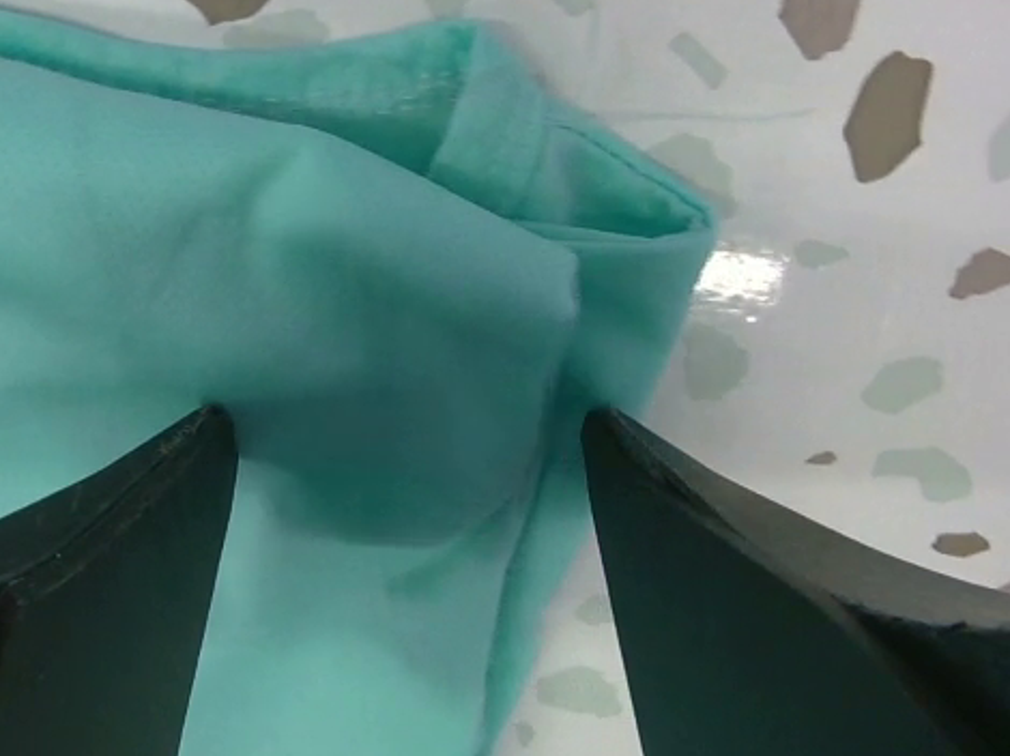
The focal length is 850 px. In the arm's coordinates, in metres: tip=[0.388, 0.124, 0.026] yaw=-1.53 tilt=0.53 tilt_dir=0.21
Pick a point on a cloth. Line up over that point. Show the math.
Cloth: pixel (11, 239)
Where the gripper would land: (404, 428)
Offset right in the picture ≈ -0.056 m
Offset up in the picture ≈ 0.038 m
Picture right, in the arm's axes = (cos(yaw), sin(yaw)) = (cos(-1.53), sin(-1.53)) = (0.041, -0.999)
Picture up, in the arm's axes = (-sin(yaw), cos(yaw)) = (0.999, 0.041)
Move = offset right × picture right + offset up × picture up = -0.056 × (0.041, -0.999) + 0.038 × (0.999, 0.041) = (0.036, 0.058) m
Goal = tip + move = (0.388, 0.124) + (0.036, 0.058) = (0.424, 0.182) m
Distance to move = √(0.036² + 0.058²) = 0.068 m
Lined up to begin with (within 0.02 m)? 0.068 ≥ 0.02, so no
